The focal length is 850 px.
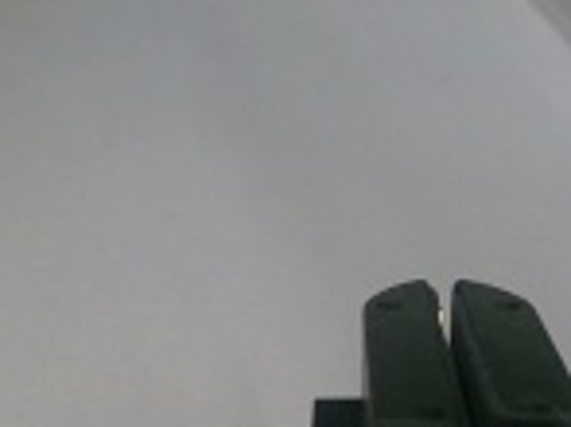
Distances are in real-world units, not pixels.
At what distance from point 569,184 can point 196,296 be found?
0.106 m

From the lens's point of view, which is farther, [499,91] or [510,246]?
[499,91]

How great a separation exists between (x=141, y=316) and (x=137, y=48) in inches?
4.32

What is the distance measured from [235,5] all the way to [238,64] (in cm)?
3.3

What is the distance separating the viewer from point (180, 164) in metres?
0.246

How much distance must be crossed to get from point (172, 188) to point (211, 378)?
0.065m

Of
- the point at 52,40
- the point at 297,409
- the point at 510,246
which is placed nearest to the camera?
the point at 297,409

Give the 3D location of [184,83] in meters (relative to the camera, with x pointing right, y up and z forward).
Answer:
(-0.031, 0.040, 0.271)

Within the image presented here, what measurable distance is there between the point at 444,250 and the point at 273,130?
0.067 m

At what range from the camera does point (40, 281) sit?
0.718 feet

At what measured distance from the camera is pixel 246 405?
0.623ft

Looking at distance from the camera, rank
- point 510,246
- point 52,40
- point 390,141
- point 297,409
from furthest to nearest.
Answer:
point 52,40
point 390,141
point 510,246
point 297,409

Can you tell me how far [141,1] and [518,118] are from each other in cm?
13.7

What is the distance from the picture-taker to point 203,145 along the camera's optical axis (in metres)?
0.251

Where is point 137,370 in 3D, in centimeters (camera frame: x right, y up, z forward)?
(-3.4, -3.7, 19.8)

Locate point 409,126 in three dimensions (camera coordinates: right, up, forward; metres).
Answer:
(0.037, 0.025, 0.251)

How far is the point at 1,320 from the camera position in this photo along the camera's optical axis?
21.1cm

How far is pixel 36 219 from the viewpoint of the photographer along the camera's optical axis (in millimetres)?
234

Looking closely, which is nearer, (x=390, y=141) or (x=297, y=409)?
(x=297, y=409)

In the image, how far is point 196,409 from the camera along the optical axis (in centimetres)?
19.0

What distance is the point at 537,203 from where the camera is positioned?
224 mm

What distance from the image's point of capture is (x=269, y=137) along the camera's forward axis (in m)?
0.252
